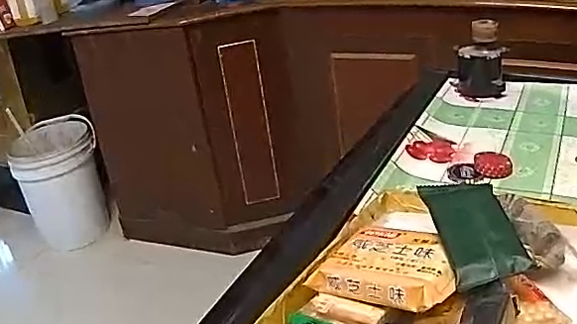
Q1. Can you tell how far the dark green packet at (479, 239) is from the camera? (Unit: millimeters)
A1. about 360 mm

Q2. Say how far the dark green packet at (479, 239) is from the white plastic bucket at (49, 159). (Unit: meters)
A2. about 1.760 m

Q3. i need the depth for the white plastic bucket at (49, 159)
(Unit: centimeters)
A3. about 188.5 cm

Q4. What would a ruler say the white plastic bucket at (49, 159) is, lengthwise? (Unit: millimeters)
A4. about 455 mm

